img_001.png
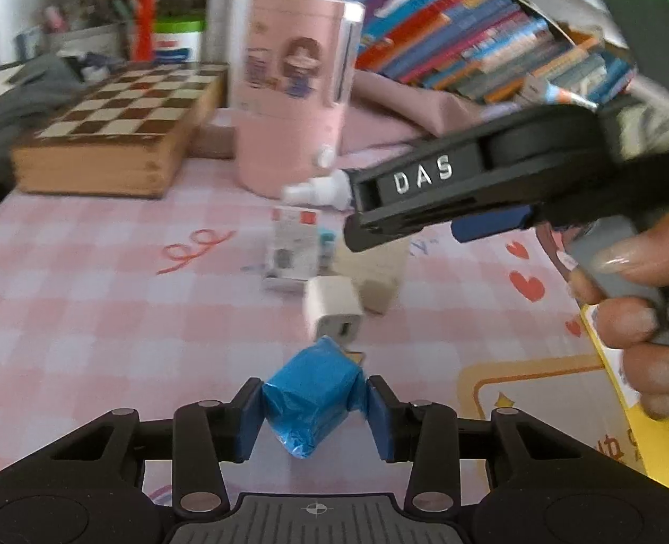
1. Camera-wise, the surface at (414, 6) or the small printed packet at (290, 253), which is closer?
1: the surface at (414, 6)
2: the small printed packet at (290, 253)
2
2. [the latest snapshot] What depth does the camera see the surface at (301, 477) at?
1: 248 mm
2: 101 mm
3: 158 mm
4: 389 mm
3
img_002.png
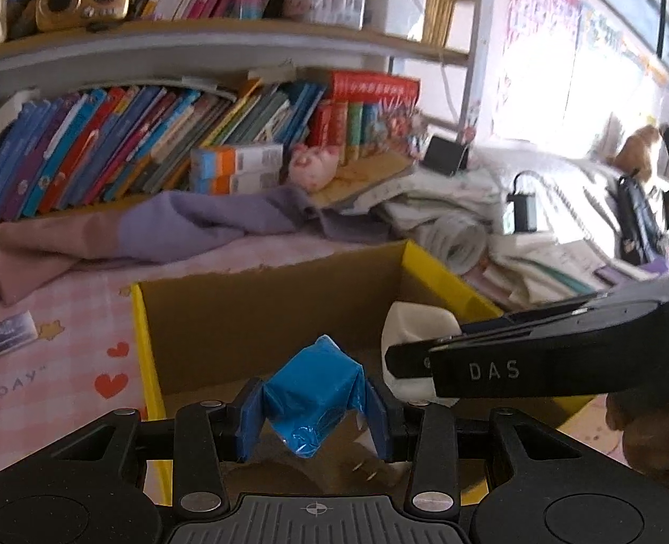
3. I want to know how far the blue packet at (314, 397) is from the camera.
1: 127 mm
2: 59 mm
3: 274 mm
1
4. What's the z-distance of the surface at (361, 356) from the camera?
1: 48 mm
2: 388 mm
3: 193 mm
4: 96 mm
2
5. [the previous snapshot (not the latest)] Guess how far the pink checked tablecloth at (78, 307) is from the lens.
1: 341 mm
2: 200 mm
2
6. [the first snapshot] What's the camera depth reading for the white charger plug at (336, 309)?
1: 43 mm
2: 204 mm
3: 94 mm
2
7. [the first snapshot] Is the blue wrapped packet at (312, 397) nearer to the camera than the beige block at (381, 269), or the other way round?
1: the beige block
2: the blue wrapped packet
2
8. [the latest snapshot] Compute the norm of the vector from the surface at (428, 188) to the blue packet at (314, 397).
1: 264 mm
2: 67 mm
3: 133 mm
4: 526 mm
4
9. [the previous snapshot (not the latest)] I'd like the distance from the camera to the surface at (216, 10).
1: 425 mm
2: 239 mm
1
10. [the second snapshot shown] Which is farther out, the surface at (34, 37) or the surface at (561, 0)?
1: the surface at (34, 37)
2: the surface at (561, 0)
2
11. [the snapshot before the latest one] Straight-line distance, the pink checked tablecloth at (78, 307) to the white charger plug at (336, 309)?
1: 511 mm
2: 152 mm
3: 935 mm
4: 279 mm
2
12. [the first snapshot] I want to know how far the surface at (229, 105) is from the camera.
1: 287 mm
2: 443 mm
2
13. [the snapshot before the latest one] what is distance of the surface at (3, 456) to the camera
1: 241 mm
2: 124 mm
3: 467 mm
2
